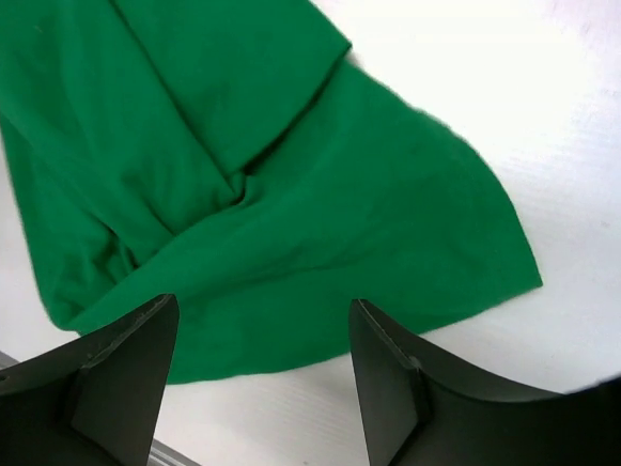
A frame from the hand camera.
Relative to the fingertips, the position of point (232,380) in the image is lower.
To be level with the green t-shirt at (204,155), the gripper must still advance 5.2 inches.
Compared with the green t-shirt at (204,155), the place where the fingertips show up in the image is lower.
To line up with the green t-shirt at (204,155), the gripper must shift left.
